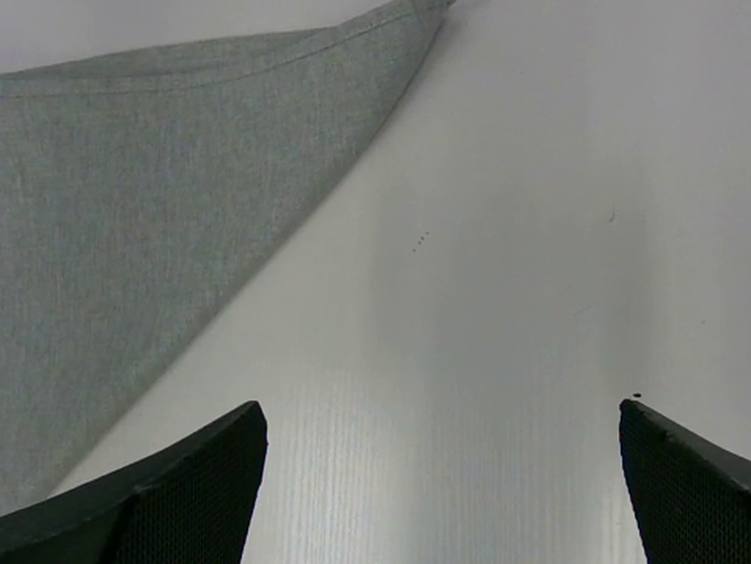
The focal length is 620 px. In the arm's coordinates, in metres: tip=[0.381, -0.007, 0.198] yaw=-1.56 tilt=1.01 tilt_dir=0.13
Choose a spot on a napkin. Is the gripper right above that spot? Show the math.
Napkin: at (135, 178)
Spot straight below the gripper: (507, 403)
Gap right in the image ≈ -0.233 m
Gap up in the image ≈ 0.145 m
Image right, in the arm's axes = (cos(yaw), sin(yaw)) = (cos(-1.56), sin(-1.56)) = (0.011, -1.000)
Image up, in the arm's axes = (-sin(yaw), cos(yaw)) = (1.000, 0.011)
Move = gap right · image right + gap up · image up = -0.233 · (0.011, -1.000) + 0.145 · (1.000, 0.011) = (0.142, 0.235) m
Target = tip + move = (0.381, -0.007) + (0.142, 0.235) = (0.523, 0.228) m
Distance to move = √(0.142² + 0.235²) = 0.275 m
Lined up (within 0.02 m)? 0.275 ≥ 0.02, so no
